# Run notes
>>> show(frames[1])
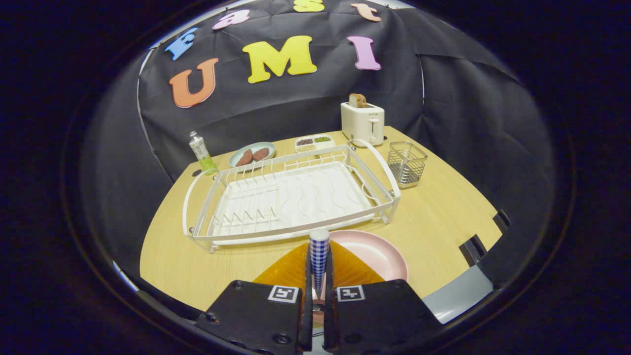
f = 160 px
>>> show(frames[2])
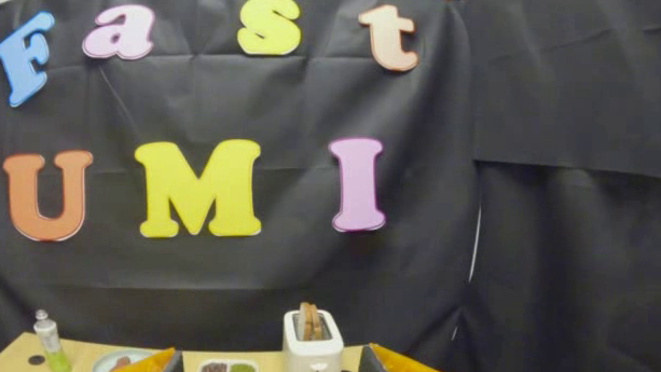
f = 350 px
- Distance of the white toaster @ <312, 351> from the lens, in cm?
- The distance between the camera and the white toaster @ <312, 351> comes out to 64.6 cm.
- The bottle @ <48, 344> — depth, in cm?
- The bottle @ <48, 344> has a depth from the camera of 52.4 cm.
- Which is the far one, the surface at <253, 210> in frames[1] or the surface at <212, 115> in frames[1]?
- Of the surface at <253, 210> in frames[1] and the surface at <212, 115> in frames[1], the camera is farther from the surface at <212, 115> in frames[1].
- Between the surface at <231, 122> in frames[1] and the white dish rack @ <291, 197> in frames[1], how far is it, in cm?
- The white dish rack @ <291, 197> in frames[1] and the surface at <231, 122> in frames[1] sit about 59.4 cm from each other.
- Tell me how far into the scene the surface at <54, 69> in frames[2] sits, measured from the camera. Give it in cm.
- Measured from the camera, the surface at <54, 69> in frames[2] is 76.3 cm away.
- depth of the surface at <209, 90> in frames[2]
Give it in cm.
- The surface at <209, 90> in frames[2] has a depth from the camera of 91.4 cm.
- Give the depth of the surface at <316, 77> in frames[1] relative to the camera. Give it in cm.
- Along the camera's viewing axis, the surface at <316, 77> in frames[1] is 61.5 cm out.
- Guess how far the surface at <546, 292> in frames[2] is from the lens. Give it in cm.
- The range from the camera to the surface at <546, 292> in frames[2] is 75.9 cm.
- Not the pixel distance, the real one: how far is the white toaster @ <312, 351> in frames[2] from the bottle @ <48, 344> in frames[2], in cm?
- The white toaster @ <312, 351> in frames[2] and the bottle @ <48, 344> in frames[2] are 63.0 cm apart.
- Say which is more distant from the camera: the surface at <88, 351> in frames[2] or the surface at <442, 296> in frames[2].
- Given the surface at <88, 351> in frames[2] and the surface at <442, 296> in frames[2], the farther one from the lens is the surface at <442, 296> in frames[2].
